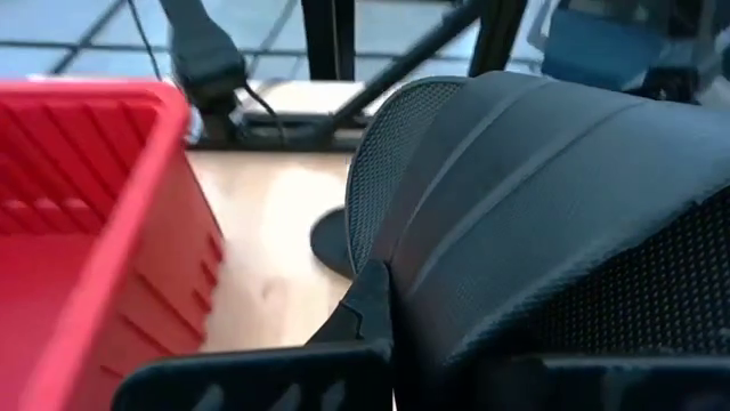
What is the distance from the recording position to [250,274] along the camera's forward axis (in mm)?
443

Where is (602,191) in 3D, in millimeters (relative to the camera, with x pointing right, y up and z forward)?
(41, 3, 64)

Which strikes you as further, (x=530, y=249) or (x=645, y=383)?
(x=530, y=249)

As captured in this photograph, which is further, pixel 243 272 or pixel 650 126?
pixel 243 272

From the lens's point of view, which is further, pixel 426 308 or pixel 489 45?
pixel 489 45

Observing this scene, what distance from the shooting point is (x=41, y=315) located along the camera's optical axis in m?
0.40

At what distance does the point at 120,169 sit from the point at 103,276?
0.21m

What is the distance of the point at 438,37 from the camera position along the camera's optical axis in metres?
0.45

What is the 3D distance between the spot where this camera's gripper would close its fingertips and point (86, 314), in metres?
0.19

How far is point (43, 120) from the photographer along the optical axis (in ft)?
1.09

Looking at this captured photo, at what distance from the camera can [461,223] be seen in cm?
8.2

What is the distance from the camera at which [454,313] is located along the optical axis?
69 millimetres

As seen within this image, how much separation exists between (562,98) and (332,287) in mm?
380

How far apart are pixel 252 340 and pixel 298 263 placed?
10.2cm

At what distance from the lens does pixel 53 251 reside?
17.51 inches

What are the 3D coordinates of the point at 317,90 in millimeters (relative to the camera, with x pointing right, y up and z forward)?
(-89, 209, 650)

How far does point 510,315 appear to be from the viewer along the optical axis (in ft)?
0.20

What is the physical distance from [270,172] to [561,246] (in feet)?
1.69

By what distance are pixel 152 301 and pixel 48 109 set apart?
0.675 ft

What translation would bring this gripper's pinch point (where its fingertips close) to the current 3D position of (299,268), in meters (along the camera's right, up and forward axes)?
(-0.093, -0.053, 0.340)

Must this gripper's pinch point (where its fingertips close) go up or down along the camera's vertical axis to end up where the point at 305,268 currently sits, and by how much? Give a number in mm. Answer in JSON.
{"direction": "down", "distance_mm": 53}

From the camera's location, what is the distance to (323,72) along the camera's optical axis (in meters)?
1.04

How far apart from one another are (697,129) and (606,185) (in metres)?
0.02

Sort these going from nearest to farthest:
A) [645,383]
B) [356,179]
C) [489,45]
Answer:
[645,383]
[356,179]
[489,45]

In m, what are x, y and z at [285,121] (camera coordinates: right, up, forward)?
(-0.127, 0.135, 0.570)

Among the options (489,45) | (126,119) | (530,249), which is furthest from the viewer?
(489,45)

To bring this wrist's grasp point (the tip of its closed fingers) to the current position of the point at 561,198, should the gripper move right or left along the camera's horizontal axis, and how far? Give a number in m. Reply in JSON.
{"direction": "right", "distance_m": 0.026}
